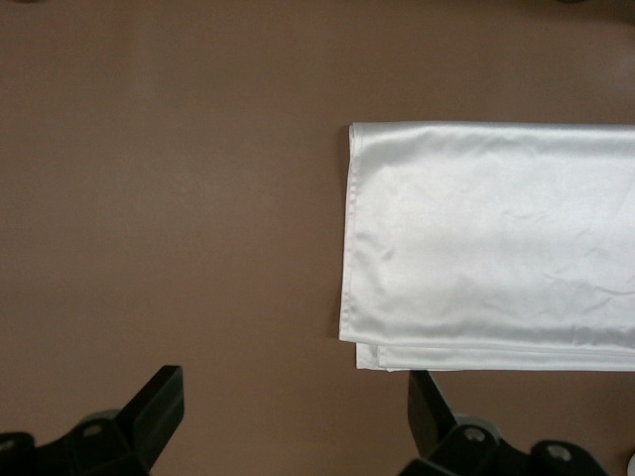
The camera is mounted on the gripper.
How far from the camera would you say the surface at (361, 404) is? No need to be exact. 23 in
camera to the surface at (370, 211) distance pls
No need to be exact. 22 in
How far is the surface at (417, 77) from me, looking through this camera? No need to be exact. 21 in
